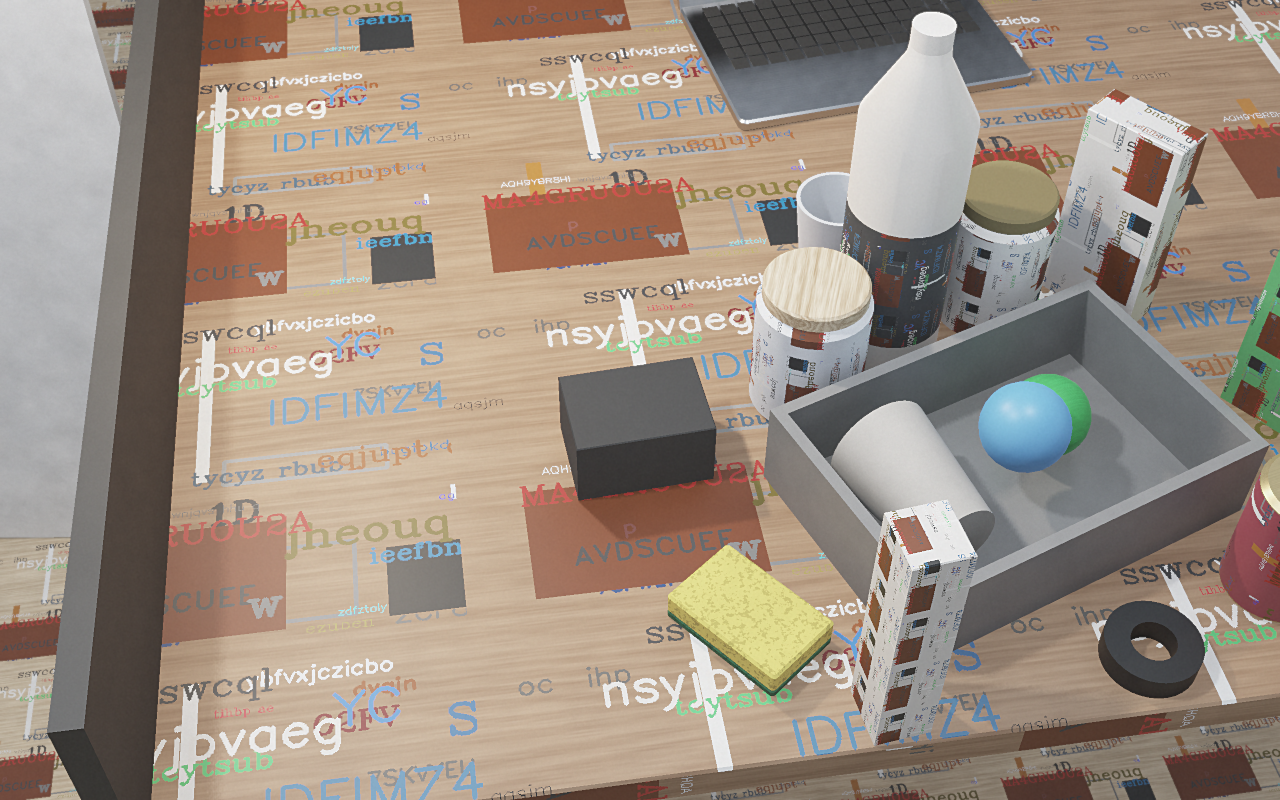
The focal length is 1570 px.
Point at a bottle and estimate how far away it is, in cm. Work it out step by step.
Position in the image: (911, 188)
Opposite edges: (849, 184), (964, 199)
Apparent size = √((964 - 849)² + (199 - 184)²) = 116 px
Actual size ≈ 8.5 cm
Distance = focal length × actual size / apparent size = 1570 × 8.5 / 116 = 115.0 cm
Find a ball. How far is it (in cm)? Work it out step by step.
Position in the image: (1025, 427)
Opposite edges: (979, 427), (1071, 427)
Apparent size = 1071 - 979 = 92 px
Actual size ≈ 6.4 cm
Distance = focal length × actual size / apparent size = 1570 × 6.4 / 92 = 109.2 cm
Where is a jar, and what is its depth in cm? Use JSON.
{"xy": [1001, 243], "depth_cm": 122.3}
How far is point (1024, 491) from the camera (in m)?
1.194
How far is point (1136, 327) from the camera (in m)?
1.213
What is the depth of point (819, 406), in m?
1.164
